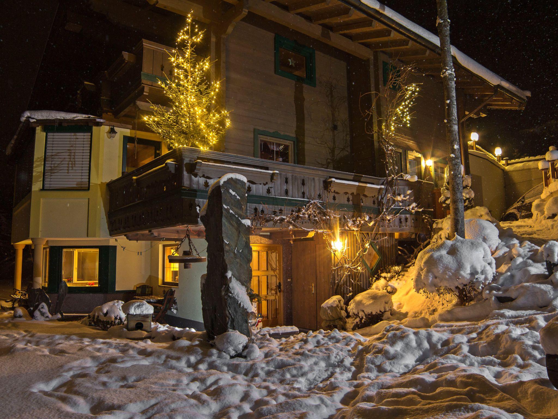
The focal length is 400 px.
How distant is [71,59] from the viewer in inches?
661

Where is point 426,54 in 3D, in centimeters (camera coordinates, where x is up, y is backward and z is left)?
(552, -1416, -525)

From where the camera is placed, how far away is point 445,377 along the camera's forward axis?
4.05m

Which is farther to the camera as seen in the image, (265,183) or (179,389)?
(265,183)

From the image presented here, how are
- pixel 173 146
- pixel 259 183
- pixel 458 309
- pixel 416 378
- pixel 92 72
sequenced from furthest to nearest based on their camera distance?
pixel 92 72 → pixel 173 146 → pixel 259 183 → pixel 458 309 → pixel 416 378

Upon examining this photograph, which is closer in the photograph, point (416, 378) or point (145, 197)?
point (416, 378)

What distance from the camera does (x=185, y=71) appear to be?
466 inches

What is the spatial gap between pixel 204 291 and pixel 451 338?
392 cm

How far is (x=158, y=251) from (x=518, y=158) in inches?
964

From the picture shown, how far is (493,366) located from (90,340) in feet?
21.4

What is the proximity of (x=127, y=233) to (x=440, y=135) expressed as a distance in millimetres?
12922

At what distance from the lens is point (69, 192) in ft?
44.9

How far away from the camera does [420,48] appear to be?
13.9 m

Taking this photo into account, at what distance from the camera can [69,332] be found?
27.7 feet

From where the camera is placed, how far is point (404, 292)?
10.7 meters

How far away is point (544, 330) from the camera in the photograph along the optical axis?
3.29m

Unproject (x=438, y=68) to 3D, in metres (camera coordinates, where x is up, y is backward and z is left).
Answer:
(5.49, -15.52, -6.21)

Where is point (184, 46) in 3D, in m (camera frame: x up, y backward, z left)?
(5.36, -13.09, 3.12)

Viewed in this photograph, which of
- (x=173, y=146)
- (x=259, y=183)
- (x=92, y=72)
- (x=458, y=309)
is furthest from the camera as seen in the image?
(x=92, y=72)

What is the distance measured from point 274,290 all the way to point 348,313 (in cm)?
327

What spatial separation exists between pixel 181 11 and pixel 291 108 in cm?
430

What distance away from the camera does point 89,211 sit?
13633 millimetres

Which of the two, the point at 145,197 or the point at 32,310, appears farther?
the point at 32,310
